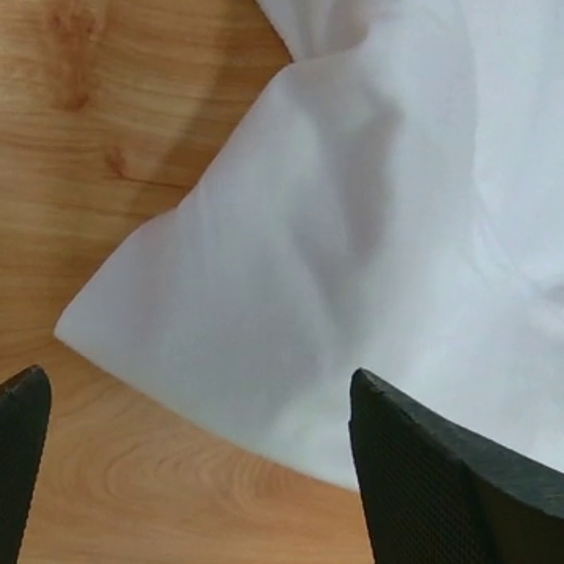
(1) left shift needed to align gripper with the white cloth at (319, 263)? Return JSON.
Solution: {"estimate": false}
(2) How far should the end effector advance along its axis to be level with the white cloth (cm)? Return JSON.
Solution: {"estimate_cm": 4}
